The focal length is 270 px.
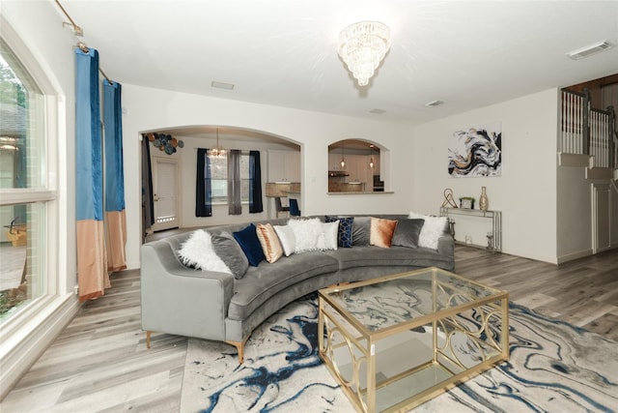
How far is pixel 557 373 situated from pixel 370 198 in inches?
172

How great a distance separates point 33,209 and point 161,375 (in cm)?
169

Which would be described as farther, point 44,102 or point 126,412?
point 44,102

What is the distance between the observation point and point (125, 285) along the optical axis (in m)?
3.28

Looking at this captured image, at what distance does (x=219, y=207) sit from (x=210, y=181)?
835 mm

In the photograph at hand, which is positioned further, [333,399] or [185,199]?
[185,199]

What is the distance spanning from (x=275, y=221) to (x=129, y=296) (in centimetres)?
175

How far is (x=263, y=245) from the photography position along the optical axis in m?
2.80

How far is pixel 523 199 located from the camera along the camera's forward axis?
449 cm

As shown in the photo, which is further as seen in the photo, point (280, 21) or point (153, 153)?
point (153, 153)

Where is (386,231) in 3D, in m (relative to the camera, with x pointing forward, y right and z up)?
(3.51, 0.99, -0.32)

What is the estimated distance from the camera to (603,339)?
2111 millimetres

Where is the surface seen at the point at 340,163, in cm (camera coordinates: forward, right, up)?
(971, 111, 150)

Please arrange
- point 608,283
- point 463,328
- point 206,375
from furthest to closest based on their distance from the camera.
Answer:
point 608,283 > point 463,328 > point 206,375

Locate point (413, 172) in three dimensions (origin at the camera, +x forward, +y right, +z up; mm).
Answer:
(6418, 2451, 791)

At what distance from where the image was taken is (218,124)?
4445 millimetres

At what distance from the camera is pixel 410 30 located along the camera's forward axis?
254 cm

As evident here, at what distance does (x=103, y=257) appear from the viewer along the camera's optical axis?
2.93 m

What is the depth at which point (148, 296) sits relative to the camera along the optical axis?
1.95 metres

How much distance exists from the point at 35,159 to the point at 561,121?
631 centimetres

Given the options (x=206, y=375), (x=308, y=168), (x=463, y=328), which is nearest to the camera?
(x=206, y=375)

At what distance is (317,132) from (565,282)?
423 centimetres

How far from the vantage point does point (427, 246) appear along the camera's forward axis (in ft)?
11.2
